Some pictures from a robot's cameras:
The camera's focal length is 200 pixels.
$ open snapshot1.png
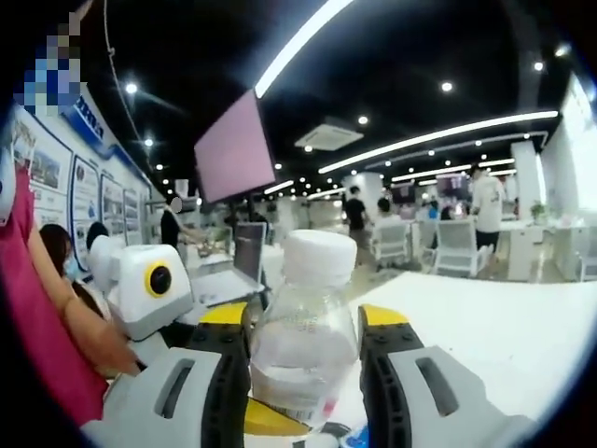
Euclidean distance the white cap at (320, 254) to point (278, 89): 9.1 feet.
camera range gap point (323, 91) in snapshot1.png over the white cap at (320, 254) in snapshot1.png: 7.4 feet.
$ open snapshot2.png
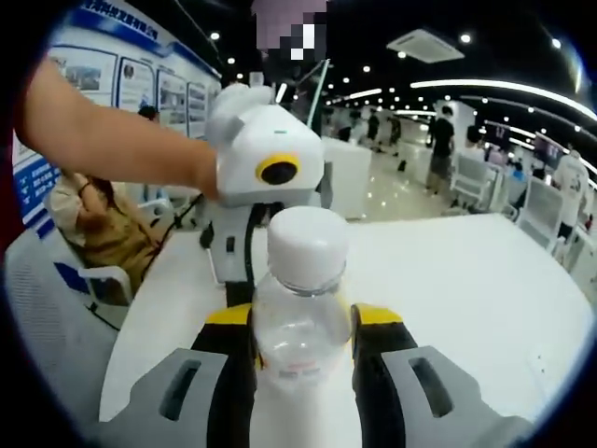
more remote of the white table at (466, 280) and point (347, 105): Point (347, 105).
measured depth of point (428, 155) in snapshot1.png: 15.2 feet.
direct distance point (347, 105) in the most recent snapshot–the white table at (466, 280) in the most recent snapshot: 17.3 feet.
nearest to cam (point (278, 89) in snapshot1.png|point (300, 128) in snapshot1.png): Point (278, 89) in snapshot1.png.
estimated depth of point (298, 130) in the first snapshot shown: 10.8 feet.
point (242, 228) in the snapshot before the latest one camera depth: 3.0 feet.
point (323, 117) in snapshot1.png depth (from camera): 9.2 feet.
